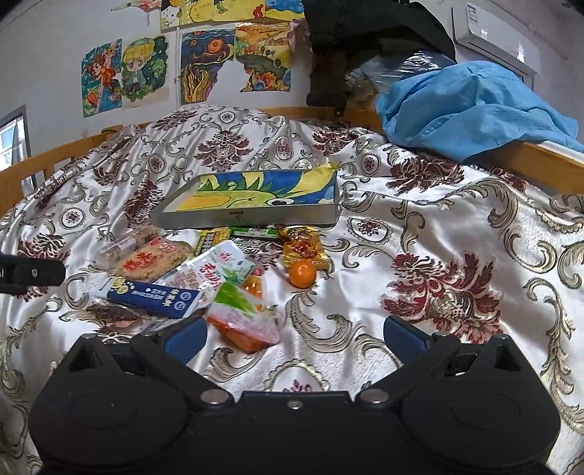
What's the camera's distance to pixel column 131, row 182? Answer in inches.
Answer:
23.7 in
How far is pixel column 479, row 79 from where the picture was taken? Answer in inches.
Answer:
14.2 in
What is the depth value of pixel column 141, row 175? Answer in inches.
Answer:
24.3 in
